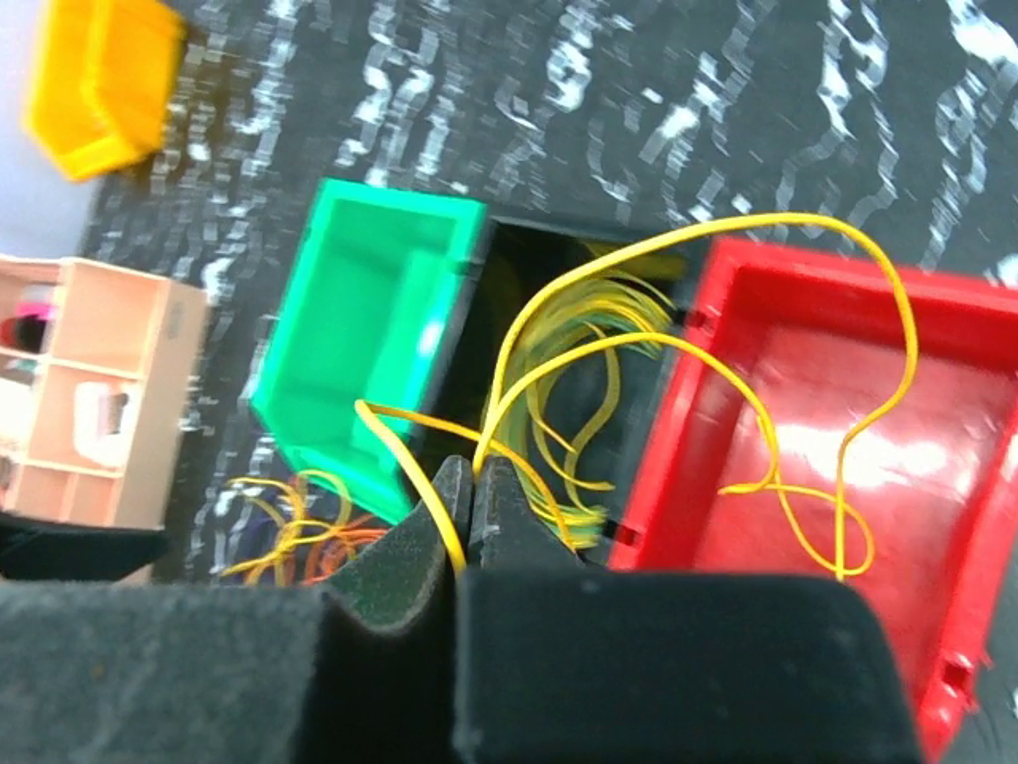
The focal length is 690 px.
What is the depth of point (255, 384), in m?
0.534
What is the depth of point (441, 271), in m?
0.447
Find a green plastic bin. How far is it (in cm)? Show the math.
Location: (360, 346)
Edge pixels: (326, 470), (402, 192)
Size in pixels = √((402 - 326)² + (470 - 192)²) = 288 px
True size ≈ 16.9 cm
Distance = focal length × true size / size in pixels = 690 × 16.9 / 288 = 40.5 cm
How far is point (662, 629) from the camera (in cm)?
3.2
